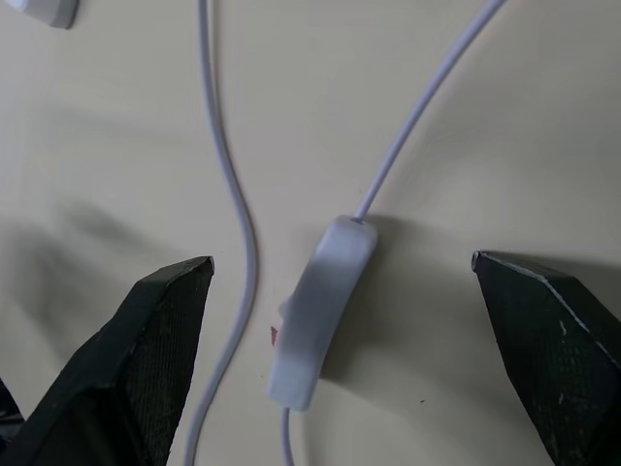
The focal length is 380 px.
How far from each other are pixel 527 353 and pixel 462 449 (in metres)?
0.045

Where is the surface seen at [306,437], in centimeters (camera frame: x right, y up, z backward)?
(0.0, -7.3, -13.5)

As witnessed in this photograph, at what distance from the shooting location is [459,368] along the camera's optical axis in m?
0.107

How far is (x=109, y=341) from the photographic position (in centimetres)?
6.2

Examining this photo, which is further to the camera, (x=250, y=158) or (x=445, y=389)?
(x=250, y=158)

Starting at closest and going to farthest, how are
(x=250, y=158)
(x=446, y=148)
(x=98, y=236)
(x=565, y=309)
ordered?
(x=565, y=309)
(x=446, y=148)
(x=250, y=158)
(x=98, y=236)

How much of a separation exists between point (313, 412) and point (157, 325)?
0.086m

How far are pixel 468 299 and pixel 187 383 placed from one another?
7.7cm

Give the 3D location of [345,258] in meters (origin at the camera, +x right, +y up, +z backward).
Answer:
(0.011, -0.007, -0.109)

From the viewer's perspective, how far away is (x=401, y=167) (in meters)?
0.117

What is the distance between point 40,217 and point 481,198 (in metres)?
0.290

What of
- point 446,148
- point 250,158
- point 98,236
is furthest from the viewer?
point 98,236

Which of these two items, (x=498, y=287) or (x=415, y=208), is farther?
(x=415, y=208)

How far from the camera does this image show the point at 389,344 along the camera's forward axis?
119 millimetres

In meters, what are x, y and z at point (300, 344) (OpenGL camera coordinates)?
(-0.001, -0.033, -0.112)

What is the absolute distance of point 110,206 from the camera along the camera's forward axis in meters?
0.220

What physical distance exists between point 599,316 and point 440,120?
6.7 centimetres

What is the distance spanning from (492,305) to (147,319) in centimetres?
7.5

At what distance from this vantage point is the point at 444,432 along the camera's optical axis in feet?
0.354

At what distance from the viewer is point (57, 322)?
251mm

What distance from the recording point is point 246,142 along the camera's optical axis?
162mm

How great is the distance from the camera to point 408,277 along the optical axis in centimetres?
11.7

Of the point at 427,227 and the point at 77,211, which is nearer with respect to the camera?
the point at 427,227
